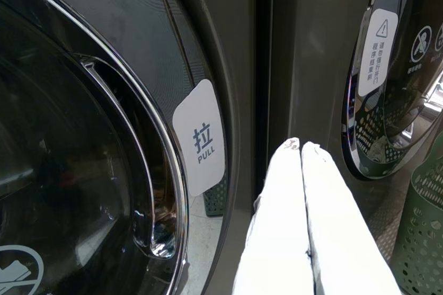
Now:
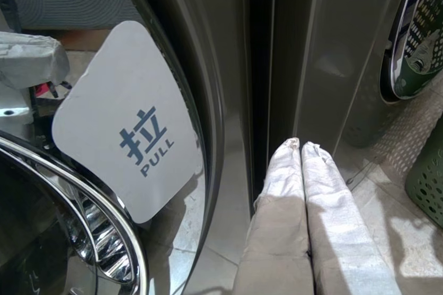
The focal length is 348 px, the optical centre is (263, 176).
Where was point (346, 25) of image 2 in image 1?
[314, 108]
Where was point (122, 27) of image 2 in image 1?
[203, 81]
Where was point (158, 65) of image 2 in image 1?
[214, 103]
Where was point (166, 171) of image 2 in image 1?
[209, 168]
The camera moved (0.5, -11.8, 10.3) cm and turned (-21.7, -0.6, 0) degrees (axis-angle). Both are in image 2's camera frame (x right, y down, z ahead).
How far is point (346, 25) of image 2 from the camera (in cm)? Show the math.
Same point in image 1: (314, 108)
Lens distortion: small
Corrected for the turn = (314, 108) rotated by (21.7, 0.6, 0) degrees = (327, -48)
Disparity in y = -48 − 25 = -73 px
Pixels from centre = -48 − 176 = -224 px
Depth = (focal length × move down − pixels from centre × move ahead) ÷ disparity = (348 × (-11.8) − (-224) × 10.3) ÷ (-73) = (-4106.4 − (-2307.2)) ÷ (-73) = -1799.2 ÷ (-73) = 24.6 cm
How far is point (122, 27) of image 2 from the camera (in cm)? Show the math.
Same point in image 1: (203, 81)
Lens distortion: small
Corrected for the turn = (203, 81) rotated by (21.7, 0.6, 0) degrees = (195, -86)
Disparity in y = -86 − 27 = -113 px
Pixels from centre = -86 − 176 = -262 px
Depth = (focal length × move down − pixels from centre × move ahead) ÷ disparity = (348 × (-11.8) − (-262) × 10.3) ÷ (-113) = (-4106.4 − (-2698.6)) ÷ (-113) = -1407.8 ÷ (-113) = 12.5 cm
